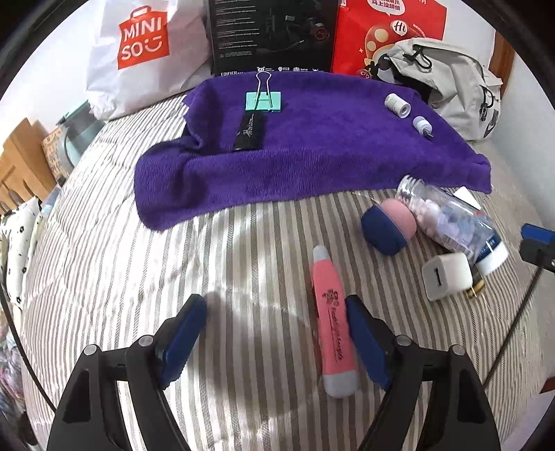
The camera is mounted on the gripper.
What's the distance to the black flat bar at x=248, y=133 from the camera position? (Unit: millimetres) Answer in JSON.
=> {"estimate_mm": 176}
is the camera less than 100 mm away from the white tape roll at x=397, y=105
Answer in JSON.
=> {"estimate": false}
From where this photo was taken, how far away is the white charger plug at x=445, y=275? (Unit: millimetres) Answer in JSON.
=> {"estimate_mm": 100}
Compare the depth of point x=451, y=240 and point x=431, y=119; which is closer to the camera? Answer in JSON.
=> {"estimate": "point x=451, y=240"}
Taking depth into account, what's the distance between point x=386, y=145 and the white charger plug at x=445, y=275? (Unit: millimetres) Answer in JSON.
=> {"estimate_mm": 156}
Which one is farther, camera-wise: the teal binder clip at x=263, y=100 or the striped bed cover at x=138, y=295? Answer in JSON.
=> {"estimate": "teal binder clip"}
